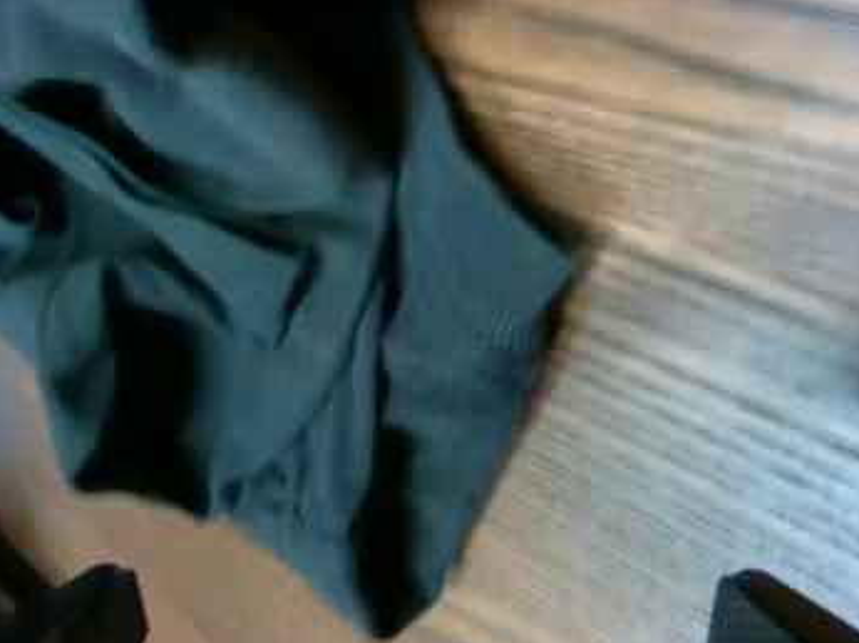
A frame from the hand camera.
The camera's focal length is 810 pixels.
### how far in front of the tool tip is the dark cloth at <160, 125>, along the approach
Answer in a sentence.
To be level with the dark cloth at <160, 125>, the gripper must still advance 5.7 centimeters.

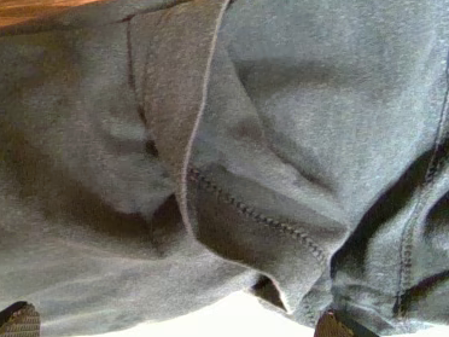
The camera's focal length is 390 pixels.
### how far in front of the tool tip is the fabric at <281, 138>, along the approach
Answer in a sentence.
To be level with the fabric at <281, 138>, the gripper must still advance 6.8 centimeters.

